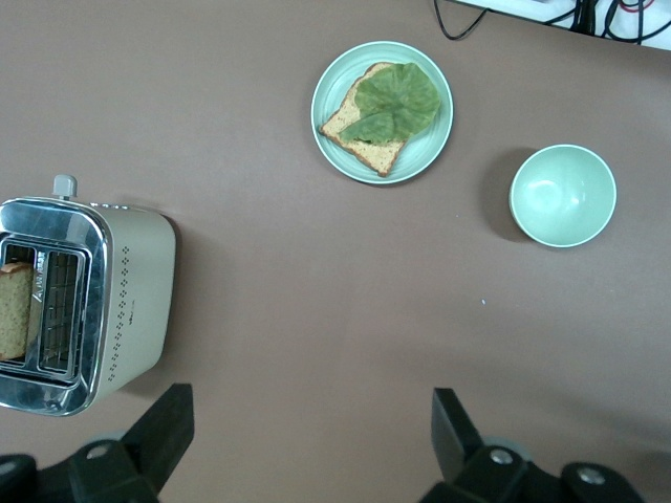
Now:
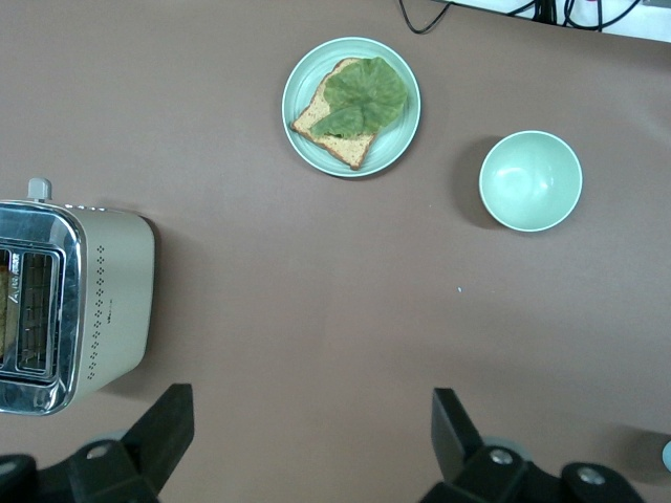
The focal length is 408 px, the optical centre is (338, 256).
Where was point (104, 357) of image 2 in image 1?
[124, 359]
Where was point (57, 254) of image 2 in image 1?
[82, 254]
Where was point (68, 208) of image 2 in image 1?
[94, 206]
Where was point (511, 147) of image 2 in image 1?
[544, 160]
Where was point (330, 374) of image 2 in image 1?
[349, 382]
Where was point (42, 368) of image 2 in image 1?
[64, 368]
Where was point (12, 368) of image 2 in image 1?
[33, 367]
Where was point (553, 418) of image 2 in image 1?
[572, 435]
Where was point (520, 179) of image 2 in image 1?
[551, 193]
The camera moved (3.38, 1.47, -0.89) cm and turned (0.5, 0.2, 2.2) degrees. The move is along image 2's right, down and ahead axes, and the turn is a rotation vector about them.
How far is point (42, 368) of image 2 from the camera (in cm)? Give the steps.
Same point in image 1: (64, 368)
Lens distortion: small
Without the rotation = (64, 368) rotated by (-0.5, -0.2, -2.2) degrees = (66, 383)
Disparity in x = 66 - 42 = 24 px
Pixels from centre = 66 - 338 = -272 px
Depth = (focal length · move right - pixels from centre · move ahead) / disparity = (408 · 3.38 - (-272) · (-0.89)) / 24 = (1379.04 - 242.08) / 24 = 1136.96 / 24 = 47.4 cm
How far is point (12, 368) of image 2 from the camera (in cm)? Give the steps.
Same point in image 1: (33, 367)
Lens distortion: small
Without the rotation = (33, 367) rotated by (-0.5, -0.2, -2.2) degrees = (35, 383)
Disparity in x = 35 - 12 = 23 px
Pixels from centre = 35 - 338 = -303 px
Depth = (focal length · move right - pixels from centre · move ahead) / disparity = (408 · 3.38 - (-303) · (-0.89)) / 23 = (1379.04 - 269.67) / 23 = 1109.37 / 23 = 48.2 cm
